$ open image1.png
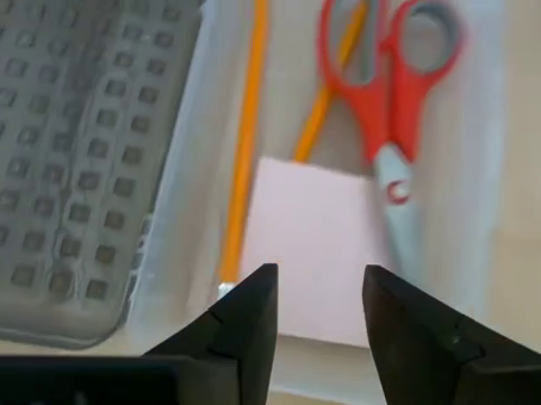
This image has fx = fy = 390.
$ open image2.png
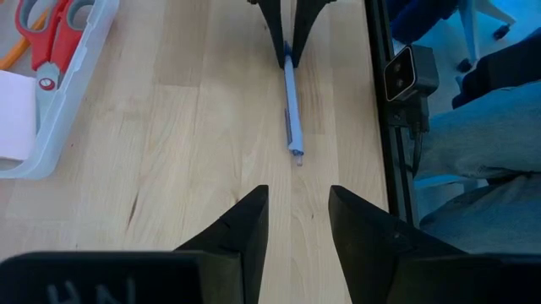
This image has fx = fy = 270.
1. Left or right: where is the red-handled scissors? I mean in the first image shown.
Right.
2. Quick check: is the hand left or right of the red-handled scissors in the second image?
Right.
